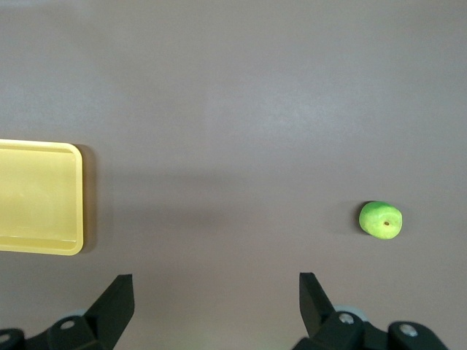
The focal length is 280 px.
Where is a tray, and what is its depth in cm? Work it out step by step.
Location: (41, 173)
Edges: (41, 142), (41, 252)
Span in the image = 252 − 142 = 110 px
Actual span ≈ 25.8 cm
Distance from the camera = focal length × actual span ÷ span in the image = 280 × 25.8 ÷ 110 = 65.7 cm
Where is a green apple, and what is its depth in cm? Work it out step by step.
Location: (380, 219)
Edges: (373, 235), (388, 204)
Span in the image = √((388 − 373)² + (235 − 204)²) = 34 px
Actual span ≈ 7.4 cm
Distance from the camera = focal length × actual span ÷ span in the image = 280 × 7.4 ÷ 34 = 60.9 cm
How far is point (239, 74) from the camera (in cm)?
61.3
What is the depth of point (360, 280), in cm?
66.1
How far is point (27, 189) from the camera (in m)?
0.667
